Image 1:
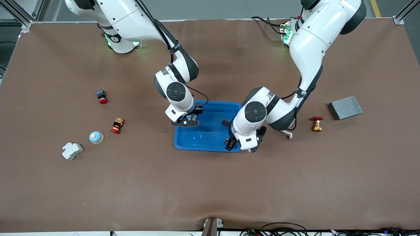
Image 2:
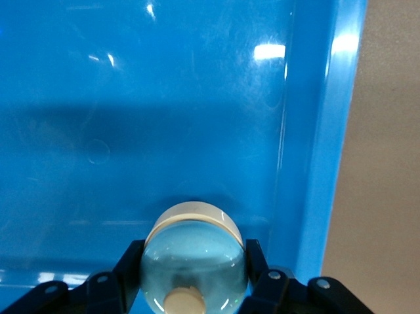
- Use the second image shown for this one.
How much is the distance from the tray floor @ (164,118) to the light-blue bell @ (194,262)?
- approximately 8.3 centimetres
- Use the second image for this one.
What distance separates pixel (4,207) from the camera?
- approximately 17.4 centimetres
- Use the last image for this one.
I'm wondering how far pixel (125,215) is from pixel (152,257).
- approximately 5.7 centimetres
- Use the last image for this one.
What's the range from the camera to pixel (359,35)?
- approximately 11.1 centimetres
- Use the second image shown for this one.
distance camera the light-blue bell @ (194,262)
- approximately 11.8 centimetres
